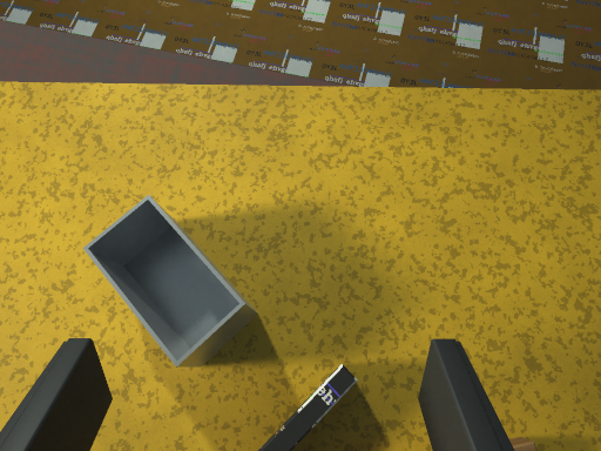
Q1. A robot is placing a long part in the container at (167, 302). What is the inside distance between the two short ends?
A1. 0.065 m

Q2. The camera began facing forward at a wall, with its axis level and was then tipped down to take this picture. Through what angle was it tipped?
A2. 72°

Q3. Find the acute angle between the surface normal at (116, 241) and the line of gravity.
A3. 90°

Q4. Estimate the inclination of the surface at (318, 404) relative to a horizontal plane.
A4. 0°

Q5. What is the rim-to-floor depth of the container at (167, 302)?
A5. 0.036 m

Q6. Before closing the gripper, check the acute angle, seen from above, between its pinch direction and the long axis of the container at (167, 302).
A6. 47°

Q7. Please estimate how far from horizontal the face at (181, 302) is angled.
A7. 0°

